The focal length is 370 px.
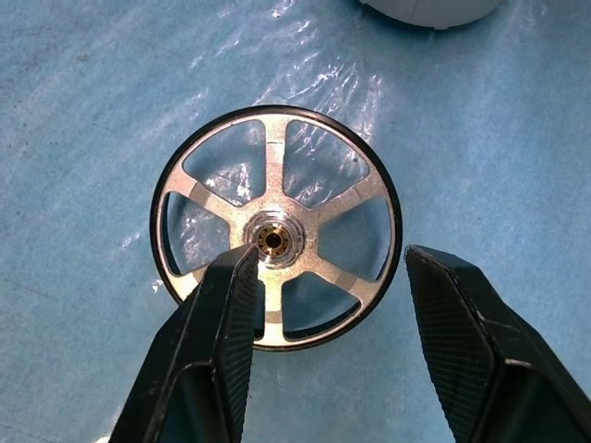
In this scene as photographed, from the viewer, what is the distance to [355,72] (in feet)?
0.503

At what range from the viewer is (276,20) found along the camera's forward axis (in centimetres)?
15.3

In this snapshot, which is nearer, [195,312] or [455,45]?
[195,312]

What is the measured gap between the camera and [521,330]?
0.063 meters

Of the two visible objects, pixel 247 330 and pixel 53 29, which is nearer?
pixel 247 330

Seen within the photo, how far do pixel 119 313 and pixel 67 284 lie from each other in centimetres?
2.2

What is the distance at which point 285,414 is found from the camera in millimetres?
133

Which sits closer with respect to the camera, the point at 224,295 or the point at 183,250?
the point at 224,295

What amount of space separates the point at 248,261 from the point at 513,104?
0.467 ft

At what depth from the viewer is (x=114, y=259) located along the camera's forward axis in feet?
0.451

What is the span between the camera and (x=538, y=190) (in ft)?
0.513

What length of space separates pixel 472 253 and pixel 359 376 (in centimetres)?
6.8

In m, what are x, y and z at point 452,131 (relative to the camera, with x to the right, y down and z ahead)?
(0.068, -0.038, 0.155)

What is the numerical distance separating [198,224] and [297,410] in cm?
7.9

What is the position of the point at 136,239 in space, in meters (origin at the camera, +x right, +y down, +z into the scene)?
(-0.059, 0.007, 0.139)

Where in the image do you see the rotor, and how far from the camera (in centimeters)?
[274, 240], 11.7 centimeters

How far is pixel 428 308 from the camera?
8.6cm

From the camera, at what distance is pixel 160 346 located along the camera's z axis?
0.064m
